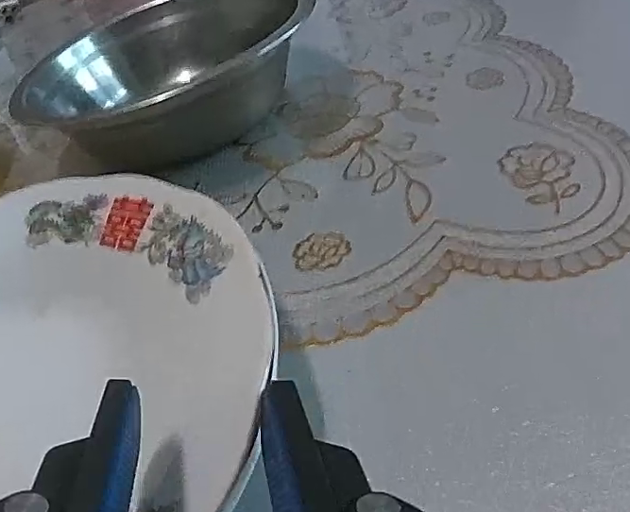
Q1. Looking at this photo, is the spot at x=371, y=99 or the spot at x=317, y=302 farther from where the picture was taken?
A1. spot at x=371, y=99

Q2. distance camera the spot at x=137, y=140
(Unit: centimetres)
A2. 26.0

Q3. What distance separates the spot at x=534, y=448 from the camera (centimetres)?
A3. 14.8

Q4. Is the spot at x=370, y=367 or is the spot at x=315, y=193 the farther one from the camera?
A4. spot at x=315, y=193

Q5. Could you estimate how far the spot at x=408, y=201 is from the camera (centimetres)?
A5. 23.1

